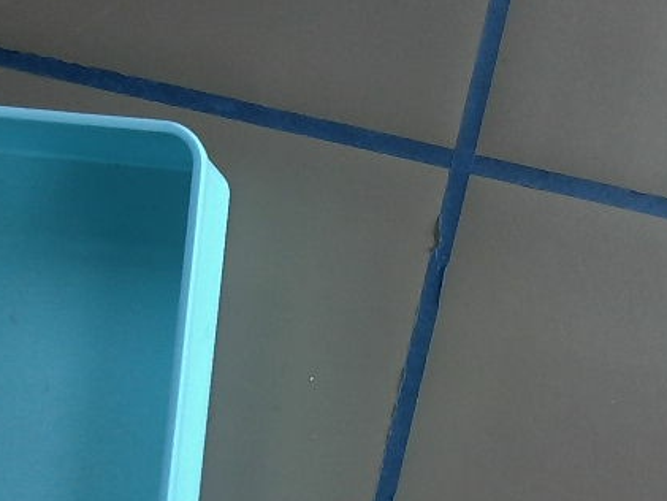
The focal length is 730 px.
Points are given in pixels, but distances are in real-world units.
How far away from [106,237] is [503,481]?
23.0 cm

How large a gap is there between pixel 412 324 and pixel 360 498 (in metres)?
0.091

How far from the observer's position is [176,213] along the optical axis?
0.364 metres

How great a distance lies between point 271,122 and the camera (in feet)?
1.197

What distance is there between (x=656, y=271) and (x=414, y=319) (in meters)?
0.124

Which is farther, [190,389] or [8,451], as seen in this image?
[8,451]

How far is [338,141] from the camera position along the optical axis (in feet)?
1.193

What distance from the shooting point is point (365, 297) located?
0.365 metres

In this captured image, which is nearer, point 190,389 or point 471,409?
point 190,389

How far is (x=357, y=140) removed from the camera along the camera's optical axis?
1.192ft

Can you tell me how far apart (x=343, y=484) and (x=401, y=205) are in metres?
0.142

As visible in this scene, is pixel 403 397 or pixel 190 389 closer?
pixel 190 389

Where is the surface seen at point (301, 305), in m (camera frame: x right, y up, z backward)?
(-0.016, -0.027, -0.366)

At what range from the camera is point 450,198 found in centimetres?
36.2

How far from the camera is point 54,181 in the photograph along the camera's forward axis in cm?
36.6

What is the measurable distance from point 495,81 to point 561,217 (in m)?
0.076

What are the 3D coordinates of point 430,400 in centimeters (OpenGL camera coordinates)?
(4.8, -7.5, -36.5)

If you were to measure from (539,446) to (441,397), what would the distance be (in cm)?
5.5

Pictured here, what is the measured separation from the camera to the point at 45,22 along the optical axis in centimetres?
36.8

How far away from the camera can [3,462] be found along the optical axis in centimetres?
37.0

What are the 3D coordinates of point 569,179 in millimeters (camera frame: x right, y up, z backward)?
(118, 35, -359)
